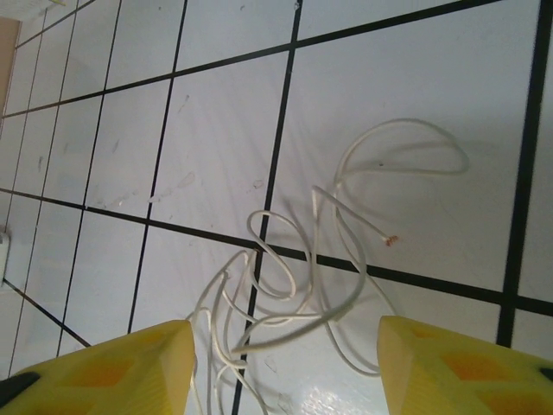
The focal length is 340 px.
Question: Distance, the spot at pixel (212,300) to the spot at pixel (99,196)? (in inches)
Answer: 6.0 in.

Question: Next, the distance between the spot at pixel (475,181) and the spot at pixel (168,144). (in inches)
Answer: 7.0 in.

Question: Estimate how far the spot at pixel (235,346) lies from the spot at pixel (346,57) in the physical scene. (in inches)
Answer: 5.6 in.

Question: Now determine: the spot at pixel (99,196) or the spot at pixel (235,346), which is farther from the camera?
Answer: The spot at pixel (99,196).

